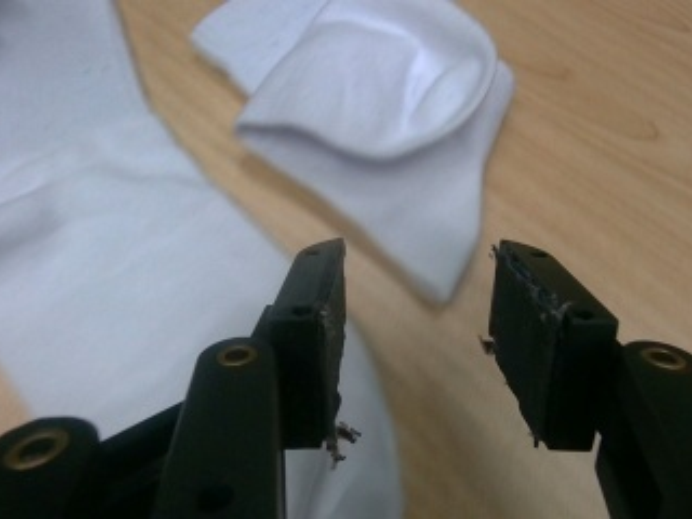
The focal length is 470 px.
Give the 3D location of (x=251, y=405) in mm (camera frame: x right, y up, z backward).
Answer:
(-12, -19, -62)

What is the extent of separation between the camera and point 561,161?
0.170m

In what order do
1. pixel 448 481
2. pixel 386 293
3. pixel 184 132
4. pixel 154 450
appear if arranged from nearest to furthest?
pixel 154 450 → pixel 448 481 → pixel 386 293 → pixel 184 132

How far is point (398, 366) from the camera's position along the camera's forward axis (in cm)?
14.1

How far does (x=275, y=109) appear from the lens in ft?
0.497

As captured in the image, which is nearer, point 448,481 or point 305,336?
point 305,336

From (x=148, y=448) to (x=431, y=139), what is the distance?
4.62 inches

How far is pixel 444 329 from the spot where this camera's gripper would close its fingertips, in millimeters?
40

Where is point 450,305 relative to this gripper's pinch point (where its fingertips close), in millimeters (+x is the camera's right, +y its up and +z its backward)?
(18, -6, -37)

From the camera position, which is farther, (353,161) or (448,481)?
(353,161)

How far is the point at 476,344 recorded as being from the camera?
5.67 inches

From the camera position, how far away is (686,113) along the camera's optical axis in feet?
0.592

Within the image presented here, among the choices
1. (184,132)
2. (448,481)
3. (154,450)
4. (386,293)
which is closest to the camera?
(154,450)

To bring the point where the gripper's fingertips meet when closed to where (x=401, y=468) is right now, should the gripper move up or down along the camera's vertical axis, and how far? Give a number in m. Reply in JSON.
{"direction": "down", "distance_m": 0.050}

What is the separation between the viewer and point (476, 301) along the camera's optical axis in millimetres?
149

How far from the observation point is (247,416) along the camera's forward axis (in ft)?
0.198

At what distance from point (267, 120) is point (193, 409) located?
110 millimetres

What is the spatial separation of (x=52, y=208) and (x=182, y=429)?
124 mm

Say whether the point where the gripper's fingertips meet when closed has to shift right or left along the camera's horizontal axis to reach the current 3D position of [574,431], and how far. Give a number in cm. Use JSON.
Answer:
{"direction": "right", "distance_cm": 2.2}

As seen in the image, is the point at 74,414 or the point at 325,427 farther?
the point at 74,414

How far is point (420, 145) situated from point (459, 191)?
20mm

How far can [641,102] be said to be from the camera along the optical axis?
0.182 m

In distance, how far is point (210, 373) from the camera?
0.225ft

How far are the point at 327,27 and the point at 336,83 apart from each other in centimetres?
3.1

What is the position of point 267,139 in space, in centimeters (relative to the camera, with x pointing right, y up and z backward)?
(-2.6, 4.0, -16.0)

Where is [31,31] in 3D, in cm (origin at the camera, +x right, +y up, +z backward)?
(-11.9, 8.7, -18.4)

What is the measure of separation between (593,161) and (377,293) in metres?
0.098
